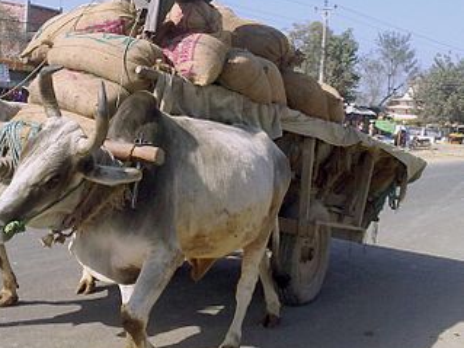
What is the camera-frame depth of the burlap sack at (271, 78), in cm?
571.3
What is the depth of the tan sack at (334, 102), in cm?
654.9
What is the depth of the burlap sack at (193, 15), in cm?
533.6
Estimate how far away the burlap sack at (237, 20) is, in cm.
624.6
